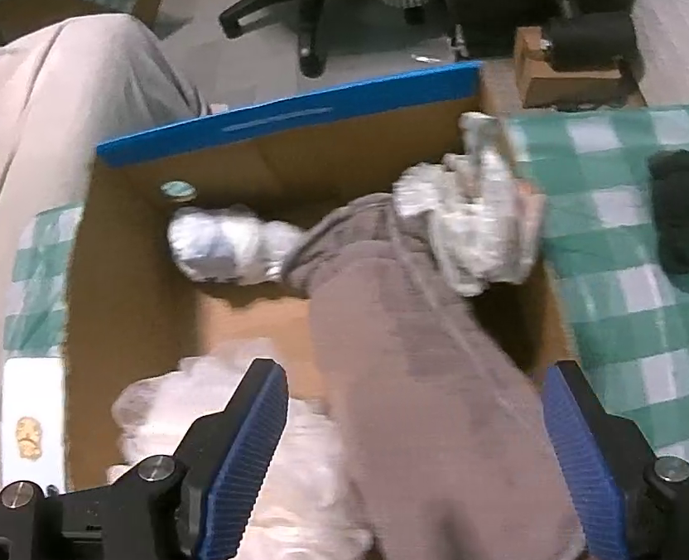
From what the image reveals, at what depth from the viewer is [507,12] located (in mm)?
1112

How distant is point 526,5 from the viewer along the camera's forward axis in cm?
108.0

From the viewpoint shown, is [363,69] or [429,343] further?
[363,69]

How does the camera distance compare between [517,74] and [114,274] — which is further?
[517,74]

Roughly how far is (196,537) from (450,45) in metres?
1.453

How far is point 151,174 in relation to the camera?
31.0 cm

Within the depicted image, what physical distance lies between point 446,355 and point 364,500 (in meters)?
0.079

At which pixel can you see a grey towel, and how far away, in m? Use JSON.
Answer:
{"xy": [439, 407], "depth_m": 0.227}

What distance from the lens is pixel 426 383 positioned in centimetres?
23.3

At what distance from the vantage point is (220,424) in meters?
0.094

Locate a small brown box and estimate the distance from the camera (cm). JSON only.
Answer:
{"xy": [564, 89], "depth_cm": 113.5}

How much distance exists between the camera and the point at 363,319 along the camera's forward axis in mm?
247

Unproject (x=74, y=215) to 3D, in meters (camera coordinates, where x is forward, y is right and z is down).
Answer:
(0.414, -0.248, -0.053)

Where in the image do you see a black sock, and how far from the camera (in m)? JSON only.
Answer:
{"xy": [683, 195], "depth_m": 0.282}

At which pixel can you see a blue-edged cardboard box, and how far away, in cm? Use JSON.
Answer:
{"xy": [282, 113], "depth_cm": 26.8}

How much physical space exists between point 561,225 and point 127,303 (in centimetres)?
29.4

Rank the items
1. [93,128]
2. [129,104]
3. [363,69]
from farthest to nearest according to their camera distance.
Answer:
[363,69], [129,104], [93,128]

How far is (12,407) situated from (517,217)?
416 millimetres

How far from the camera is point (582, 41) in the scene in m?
1.022

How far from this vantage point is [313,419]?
231 millimetres

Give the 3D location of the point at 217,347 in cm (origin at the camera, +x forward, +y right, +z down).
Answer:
(34.6, -8.9, 4.8)
